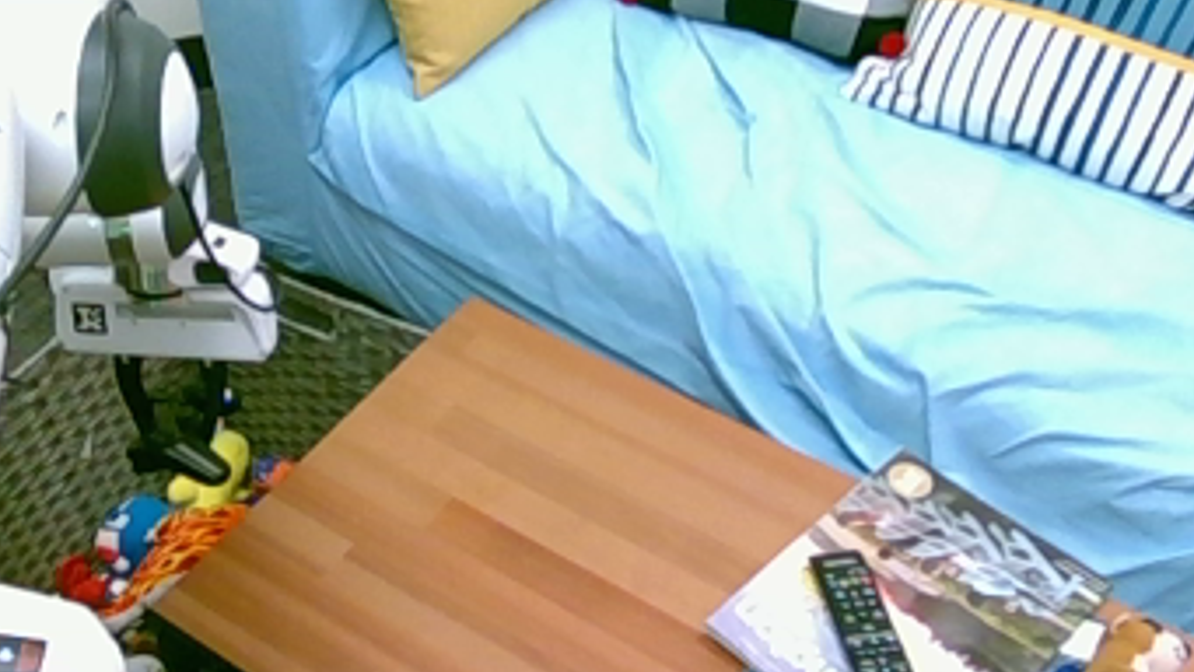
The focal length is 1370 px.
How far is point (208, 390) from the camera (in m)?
1.267
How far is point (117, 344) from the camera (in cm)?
124.8
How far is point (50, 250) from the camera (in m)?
1.063
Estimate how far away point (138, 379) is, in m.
1.272
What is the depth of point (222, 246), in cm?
119.8
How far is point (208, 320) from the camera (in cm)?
122.2
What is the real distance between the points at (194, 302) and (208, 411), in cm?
11.4
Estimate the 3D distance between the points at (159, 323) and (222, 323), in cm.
5.9
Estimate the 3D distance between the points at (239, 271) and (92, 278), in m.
0.141
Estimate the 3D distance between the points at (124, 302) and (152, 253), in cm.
16.2
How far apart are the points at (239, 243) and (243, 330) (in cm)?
7.7
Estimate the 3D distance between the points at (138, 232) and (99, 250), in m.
0.035
